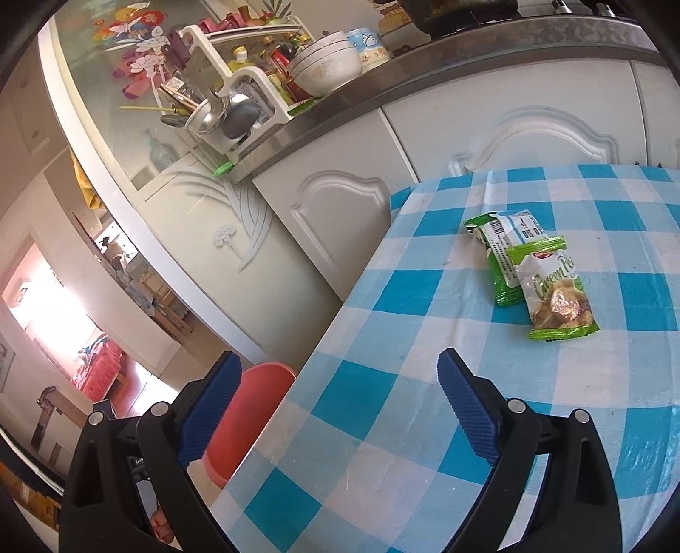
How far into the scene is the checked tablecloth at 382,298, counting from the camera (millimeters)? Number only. 253
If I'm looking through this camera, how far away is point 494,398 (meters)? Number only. 0.072
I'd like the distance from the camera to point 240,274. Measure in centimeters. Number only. 68.8
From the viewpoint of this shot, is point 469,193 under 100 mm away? no
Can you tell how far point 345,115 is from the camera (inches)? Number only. 14.2
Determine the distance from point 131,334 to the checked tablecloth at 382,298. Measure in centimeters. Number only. 261.8
